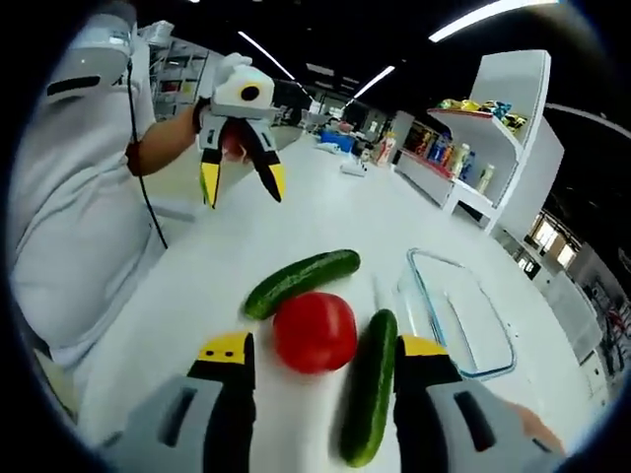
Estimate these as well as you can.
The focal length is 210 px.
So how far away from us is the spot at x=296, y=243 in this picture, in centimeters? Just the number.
29.0
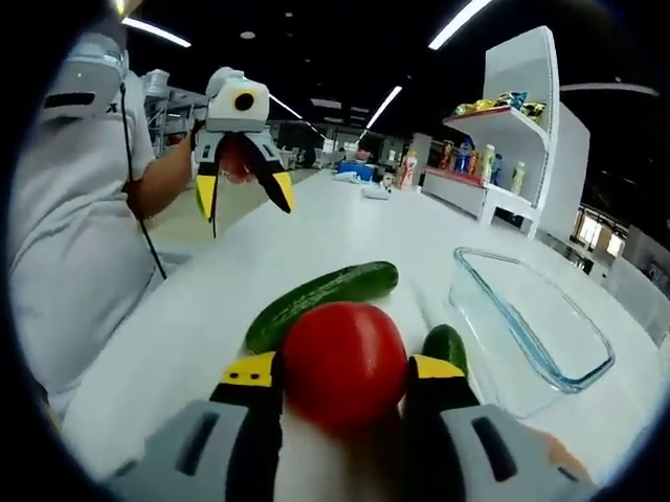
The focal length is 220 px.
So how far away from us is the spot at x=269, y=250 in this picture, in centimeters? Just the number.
26.9
